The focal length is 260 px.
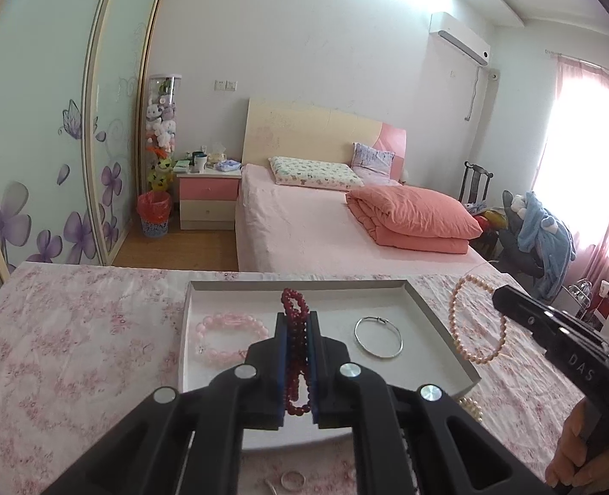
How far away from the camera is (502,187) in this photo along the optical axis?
221.6cm

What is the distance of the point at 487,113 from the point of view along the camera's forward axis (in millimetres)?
2253

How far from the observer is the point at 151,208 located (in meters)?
1.567

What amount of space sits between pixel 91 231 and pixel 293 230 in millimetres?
1135

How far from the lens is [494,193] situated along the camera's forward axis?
2.324 m

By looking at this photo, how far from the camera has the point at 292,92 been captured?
6.087 feet

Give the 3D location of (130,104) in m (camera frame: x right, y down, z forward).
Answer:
(-1.223, -1.035, 1.358)

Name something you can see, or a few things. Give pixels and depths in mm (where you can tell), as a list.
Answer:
- ring (292,480)
- white tray (422,302): 359 mm
- floral cloth (63,341)
- silver bangle (378,337)
- dark red strand (294,302)
- pale pink bracelet (230,337)

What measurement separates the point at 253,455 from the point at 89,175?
4.799ft

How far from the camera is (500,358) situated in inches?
12.13

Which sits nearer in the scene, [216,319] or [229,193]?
[216,319]

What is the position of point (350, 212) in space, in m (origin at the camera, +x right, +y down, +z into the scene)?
(0.275, -0.210, 1.556)

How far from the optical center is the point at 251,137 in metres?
1.894

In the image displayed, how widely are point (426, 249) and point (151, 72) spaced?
2.277 meters

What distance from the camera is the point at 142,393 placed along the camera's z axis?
189mm

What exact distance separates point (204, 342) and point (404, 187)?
1.454 meters

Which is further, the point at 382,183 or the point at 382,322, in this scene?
the point at 382,183

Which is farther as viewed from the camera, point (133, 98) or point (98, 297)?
point (133, 98)
